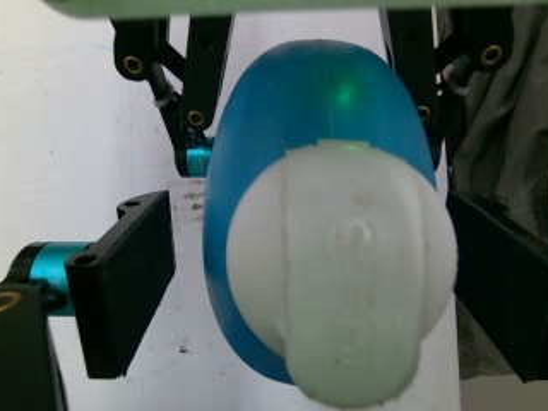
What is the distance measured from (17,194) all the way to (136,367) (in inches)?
7.93

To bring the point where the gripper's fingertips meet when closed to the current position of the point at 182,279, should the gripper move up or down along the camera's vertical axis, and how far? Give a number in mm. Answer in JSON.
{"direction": "down", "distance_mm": 63}

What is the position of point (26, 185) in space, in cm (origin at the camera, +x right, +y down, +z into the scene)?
(-23.9, -1.9, 35.7)

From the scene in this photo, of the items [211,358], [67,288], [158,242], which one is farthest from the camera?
[211,358]

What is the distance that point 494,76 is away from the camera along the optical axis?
37.6 centimetres

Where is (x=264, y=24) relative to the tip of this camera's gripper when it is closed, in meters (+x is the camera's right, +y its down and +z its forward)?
(-0.019, -0.184, 0.248)

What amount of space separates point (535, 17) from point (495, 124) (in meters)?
0.11

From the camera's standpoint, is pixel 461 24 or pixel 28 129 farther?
pixel 28 129

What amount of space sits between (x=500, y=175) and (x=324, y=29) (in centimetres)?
23.3

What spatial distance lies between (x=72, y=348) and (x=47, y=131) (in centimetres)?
21.0

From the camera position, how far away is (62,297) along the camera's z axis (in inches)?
2.96

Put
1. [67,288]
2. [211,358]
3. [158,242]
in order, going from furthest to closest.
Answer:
[211,358] > [158,242] > [67,288]

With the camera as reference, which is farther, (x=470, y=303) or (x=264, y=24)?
(x=264, y=24)

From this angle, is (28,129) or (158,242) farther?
(28,129)

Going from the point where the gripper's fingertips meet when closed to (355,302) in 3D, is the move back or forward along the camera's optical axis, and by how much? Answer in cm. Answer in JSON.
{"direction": "back", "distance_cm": 5.0}

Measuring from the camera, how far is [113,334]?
7.5 centimetres

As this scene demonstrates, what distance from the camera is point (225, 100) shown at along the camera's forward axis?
0.36m

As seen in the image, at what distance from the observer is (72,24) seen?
36.3 cm

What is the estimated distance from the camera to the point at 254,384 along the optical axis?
1.141 ft

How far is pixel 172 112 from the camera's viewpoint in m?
0.13

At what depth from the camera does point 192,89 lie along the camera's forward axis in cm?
11.6

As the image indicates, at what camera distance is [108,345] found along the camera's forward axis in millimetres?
75

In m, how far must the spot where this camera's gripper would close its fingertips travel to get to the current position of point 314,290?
0.05

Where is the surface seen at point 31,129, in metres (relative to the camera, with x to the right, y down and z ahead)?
(-0.235, -0.074, 0.359)

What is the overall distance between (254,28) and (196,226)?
0.20 meters

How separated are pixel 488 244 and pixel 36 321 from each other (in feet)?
0.31

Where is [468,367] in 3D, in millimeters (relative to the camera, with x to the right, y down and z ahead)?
(215, 179, 407)
